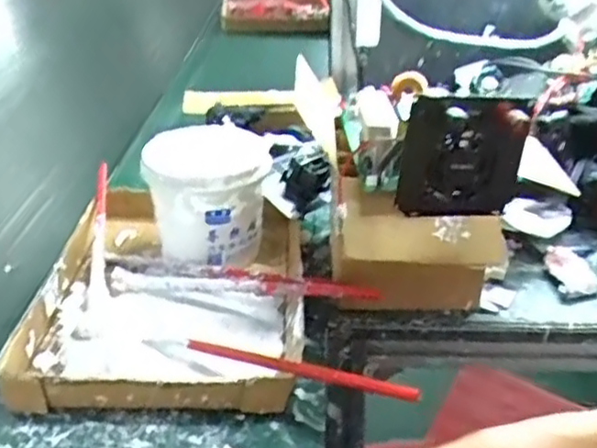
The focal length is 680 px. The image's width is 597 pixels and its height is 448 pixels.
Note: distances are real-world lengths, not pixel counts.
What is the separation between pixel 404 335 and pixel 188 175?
0.849 feet

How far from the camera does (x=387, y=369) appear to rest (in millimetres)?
682

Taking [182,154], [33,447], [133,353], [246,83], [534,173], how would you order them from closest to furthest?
[33,447], [133,353], [182,154], [534,173], [246,83]

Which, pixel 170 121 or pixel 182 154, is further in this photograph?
pixel 170 121

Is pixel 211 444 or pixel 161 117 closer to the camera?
pixel 211 444

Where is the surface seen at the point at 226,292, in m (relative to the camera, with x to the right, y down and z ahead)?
(-0.069, 0.066, 0.661)

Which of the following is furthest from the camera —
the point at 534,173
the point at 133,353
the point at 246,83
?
the point at 246,83

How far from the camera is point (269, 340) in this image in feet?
2.029

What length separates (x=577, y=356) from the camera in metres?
0.649

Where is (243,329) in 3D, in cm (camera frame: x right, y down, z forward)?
(-5.1, 9.8, 63.8)

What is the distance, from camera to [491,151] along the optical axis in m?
0.554

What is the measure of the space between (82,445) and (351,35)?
2.942ft

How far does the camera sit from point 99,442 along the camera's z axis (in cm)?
52.3

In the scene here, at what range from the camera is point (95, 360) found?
0.599 m

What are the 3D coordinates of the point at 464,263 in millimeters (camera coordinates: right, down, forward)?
(137, 32, 558)

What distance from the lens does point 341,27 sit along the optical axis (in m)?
1.216

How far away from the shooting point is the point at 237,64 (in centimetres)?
144.2

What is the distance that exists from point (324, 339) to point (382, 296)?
69 millimetres

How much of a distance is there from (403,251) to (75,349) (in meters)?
0.302

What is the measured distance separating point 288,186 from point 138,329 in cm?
25.5

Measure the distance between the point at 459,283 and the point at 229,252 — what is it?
24.1 centimetres

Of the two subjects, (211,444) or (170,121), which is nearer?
(211,444)

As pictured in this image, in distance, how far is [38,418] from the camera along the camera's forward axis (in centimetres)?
54.2
